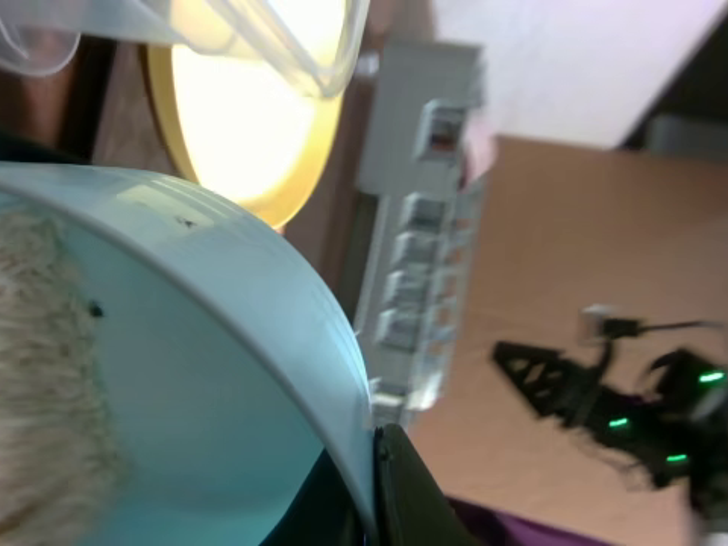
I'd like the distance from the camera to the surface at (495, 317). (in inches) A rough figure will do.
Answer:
43 inches
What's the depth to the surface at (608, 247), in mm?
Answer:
1047 millimetres
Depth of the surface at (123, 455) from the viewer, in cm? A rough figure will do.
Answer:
13 centimetres
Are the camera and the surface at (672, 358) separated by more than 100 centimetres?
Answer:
no
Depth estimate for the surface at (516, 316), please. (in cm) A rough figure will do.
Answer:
109 centimetres
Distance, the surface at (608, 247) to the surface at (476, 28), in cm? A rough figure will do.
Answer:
56 centimetres
